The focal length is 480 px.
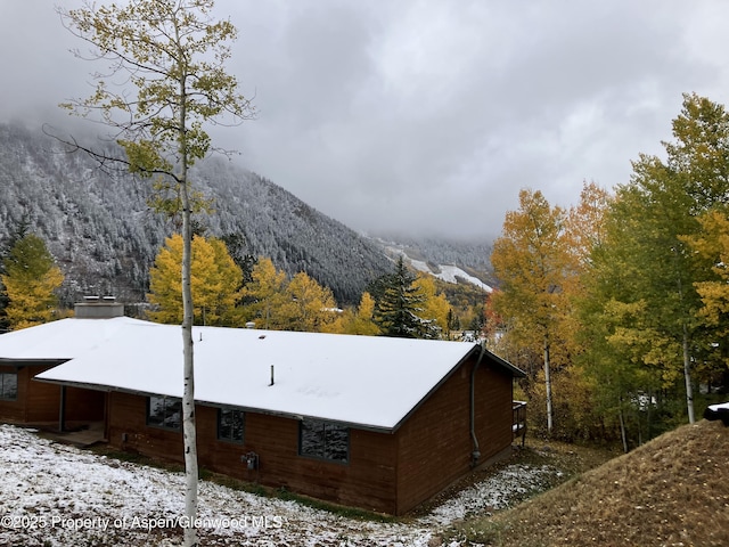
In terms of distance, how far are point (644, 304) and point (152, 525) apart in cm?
1569

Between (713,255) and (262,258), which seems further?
(262,258)

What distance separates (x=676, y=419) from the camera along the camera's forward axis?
1755 cm

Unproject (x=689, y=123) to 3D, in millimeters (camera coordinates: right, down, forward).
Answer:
(10386, -4784, 15289)

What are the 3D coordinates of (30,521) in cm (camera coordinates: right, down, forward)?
(-596, 442, 854)

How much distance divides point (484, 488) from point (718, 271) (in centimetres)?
950

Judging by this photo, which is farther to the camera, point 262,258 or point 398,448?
point 262,258

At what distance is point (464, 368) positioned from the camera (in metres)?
16.2

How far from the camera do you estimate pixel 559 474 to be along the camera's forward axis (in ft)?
56.5

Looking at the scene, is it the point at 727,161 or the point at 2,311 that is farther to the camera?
the point at 2,311

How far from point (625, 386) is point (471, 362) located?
24.7 feet

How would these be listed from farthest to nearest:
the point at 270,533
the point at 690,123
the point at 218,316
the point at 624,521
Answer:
the point at 218,316 > the point at 690,123 > the point at 270,533 > the point at 624,521

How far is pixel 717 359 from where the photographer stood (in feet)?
51.4

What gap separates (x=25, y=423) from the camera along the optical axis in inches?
806

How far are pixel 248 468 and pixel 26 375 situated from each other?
12.7m

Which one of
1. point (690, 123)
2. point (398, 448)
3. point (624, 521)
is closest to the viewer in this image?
point (624, 521)

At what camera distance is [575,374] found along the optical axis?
78.3 ft

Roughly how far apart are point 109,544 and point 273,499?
582cm

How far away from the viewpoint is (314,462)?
1384 cm

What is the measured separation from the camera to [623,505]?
816 centimetres

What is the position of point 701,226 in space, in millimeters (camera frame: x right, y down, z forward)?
(10503, -1475, 14938)

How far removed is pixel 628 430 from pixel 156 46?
940 inches

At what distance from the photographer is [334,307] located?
165 feet
